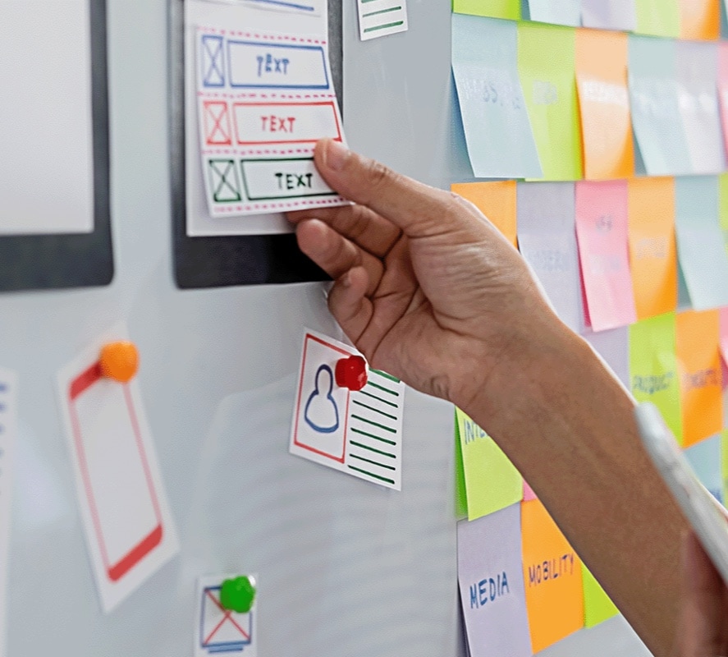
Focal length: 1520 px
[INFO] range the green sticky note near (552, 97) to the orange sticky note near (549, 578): 23.8 centimeters
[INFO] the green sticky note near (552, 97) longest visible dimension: 7.7 centimeters
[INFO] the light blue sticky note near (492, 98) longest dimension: 7.6 centimeters
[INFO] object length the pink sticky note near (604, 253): 7.5 centimeters
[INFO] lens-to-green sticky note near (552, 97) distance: 75.1 centimeters
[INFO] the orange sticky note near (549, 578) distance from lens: 75.3 centimeters
